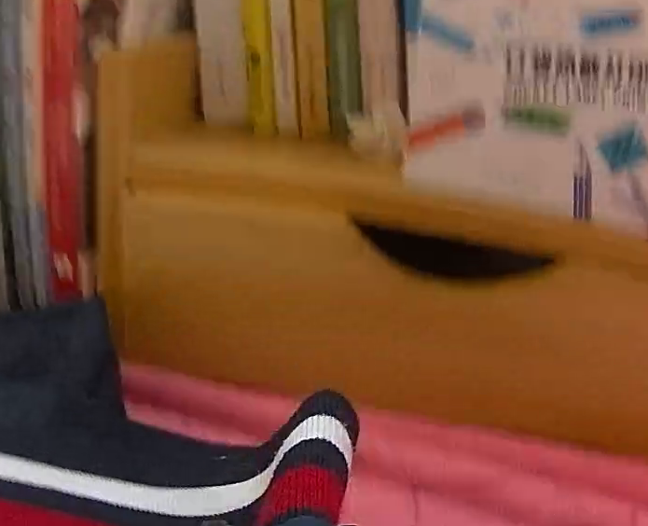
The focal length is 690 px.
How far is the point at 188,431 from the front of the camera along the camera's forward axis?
229mm

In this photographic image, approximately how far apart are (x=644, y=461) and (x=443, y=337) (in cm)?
8.9

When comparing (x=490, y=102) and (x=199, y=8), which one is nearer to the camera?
(x=490, y=102)

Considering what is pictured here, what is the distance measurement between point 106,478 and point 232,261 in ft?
0.339

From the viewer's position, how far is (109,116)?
0.239 metres

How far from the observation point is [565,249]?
22.1 centimetres

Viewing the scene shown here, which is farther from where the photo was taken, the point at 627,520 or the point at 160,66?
the point at 160,66

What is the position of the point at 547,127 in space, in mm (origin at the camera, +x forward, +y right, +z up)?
(217, 72, 45)

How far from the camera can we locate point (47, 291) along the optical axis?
0.269 meters

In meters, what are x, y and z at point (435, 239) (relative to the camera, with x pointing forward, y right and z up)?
(0.227, 0.036, 0.008)

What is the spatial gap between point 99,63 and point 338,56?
9.6cm

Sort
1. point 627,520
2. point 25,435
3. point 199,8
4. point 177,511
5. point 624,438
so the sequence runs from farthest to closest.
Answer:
1. point 199,8
2. point 624,438
3. point 627,520
4. point 25,435
5. point 177,511

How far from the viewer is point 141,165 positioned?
24.1 centimetres

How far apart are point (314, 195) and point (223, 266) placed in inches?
1.56

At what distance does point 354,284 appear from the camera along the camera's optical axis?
234 mm

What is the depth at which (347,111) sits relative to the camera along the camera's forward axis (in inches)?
11.22

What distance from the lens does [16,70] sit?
266 mm

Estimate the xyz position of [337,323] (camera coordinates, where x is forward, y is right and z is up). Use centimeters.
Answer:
(23.8, 0.5, -2.0)

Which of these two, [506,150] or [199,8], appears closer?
[506,150]

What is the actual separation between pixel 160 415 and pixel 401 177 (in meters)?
0.116

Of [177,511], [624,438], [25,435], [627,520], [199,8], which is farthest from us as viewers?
[199,8]

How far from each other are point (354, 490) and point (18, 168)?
0.634 feet

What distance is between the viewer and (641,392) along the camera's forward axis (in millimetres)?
228
